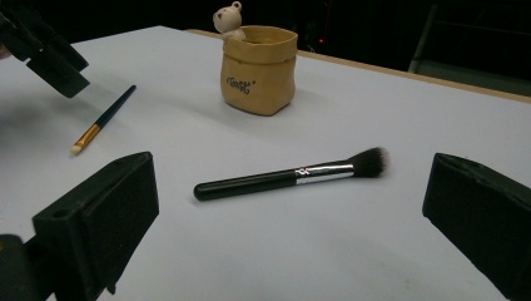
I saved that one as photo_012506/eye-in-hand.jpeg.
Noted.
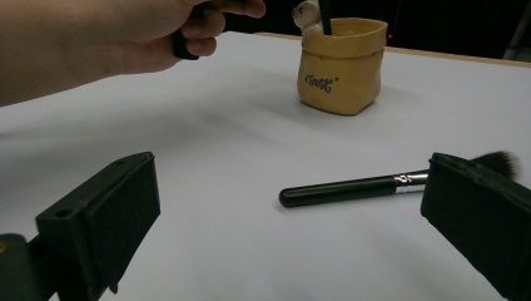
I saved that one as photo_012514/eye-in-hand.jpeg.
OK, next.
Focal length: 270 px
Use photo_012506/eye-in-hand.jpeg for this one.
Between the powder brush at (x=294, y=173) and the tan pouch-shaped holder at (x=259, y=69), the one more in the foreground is the powder brush.
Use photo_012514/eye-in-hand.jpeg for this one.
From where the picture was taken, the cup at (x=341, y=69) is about 0.245 meters away.
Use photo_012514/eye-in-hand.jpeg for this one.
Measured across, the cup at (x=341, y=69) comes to 0.077 meters.
